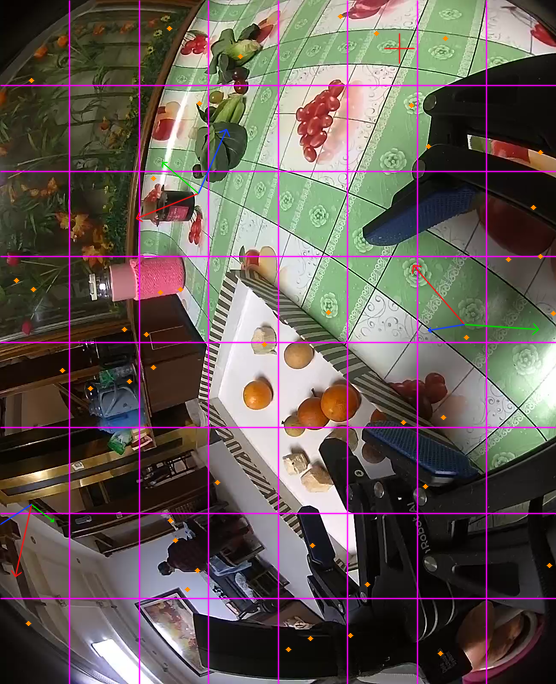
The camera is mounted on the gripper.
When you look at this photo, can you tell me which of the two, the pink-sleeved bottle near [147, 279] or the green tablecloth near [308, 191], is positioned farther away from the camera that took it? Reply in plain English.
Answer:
The pink-sleeved bottle is further away.
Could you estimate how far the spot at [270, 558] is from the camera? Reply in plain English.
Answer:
2.60 m, roughly.
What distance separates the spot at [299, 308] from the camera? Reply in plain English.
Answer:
Looks like 0.25 m.
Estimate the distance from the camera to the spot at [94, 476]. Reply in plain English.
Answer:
I'd say 1.45 m.
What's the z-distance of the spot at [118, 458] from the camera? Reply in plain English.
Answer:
The camera is 1.55 m from the spot at [118, 458].
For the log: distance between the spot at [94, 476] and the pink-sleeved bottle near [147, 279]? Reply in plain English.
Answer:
Close to 2.14 m.
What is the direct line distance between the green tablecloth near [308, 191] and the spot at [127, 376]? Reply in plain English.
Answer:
~1.63 m
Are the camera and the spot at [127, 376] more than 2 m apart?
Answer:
No
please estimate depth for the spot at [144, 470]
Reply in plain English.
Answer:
Estimated at 3.49 m.
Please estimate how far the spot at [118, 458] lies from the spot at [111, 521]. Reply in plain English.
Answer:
roughly 1.78 m
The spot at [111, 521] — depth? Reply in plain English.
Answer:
That's 2.09 m.
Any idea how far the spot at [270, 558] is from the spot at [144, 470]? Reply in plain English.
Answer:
Somewhere around 2.50 m.
